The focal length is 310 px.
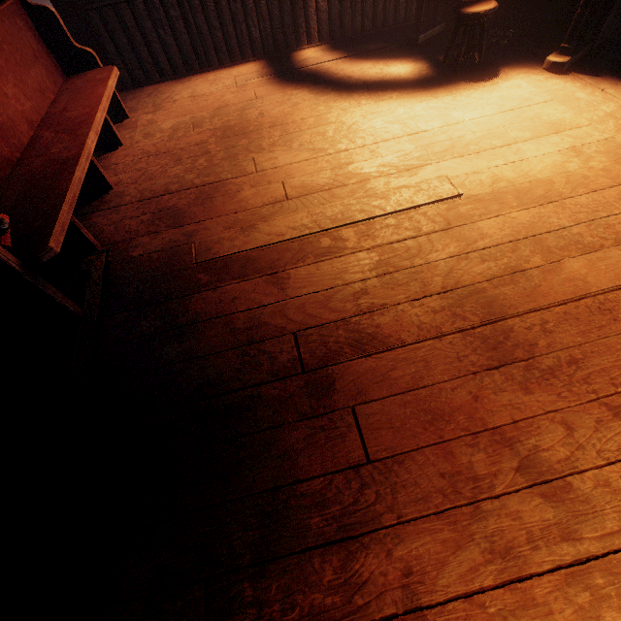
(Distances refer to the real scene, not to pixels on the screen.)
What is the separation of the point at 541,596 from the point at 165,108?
5055mm

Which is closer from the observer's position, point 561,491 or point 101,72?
point 561,491

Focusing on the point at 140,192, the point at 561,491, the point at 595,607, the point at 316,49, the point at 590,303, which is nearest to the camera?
the point at 595,607

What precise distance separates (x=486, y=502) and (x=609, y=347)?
3.31 ft

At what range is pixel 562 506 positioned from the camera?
1.22 meters

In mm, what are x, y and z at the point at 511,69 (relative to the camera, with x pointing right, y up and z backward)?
(2115, 2533, -3262)

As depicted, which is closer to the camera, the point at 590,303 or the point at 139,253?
the point at 590,303

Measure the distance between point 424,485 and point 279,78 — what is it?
451cm

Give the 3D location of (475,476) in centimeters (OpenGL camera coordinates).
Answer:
(69, -70, -130)

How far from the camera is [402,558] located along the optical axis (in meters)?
1.19

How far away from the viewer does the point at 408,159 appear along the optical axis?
2.59 m

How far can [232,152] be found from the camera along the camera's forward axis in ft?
9.82

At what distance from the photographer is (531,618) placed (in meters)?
1.06

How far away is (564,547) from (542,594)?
181 millimetres

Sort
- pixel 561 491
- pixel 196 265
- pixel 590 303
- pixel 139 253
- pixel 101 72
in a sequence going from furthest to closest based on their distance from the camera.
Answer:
pixel 101 72
pixel 139 253
pixel 196 265
pixel 590 303
pixel 561 491

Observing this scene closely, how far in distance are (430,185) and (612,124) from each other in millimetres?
1679

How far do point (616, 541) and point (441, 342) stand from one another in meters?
0.95

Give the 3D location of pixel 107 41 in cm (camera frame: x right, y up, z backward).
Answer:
(-249, 329, -380)

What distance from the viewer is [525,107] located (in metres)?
2.83

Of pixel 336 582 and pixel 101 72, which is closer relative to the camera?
pixel 336 582

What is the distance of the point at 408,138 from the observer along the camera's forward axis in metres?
2.77

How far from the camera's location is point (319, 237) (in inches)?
86.9

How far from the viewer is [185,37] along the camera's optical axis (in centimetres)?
393
